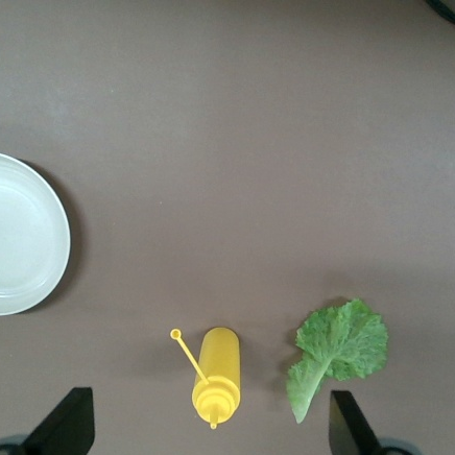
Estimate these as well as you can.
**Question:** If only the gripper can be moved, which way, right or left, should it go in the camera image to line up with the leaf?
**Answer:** right

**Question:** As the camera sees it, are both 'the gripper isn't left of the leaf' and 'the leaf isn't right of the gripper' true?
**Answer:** no

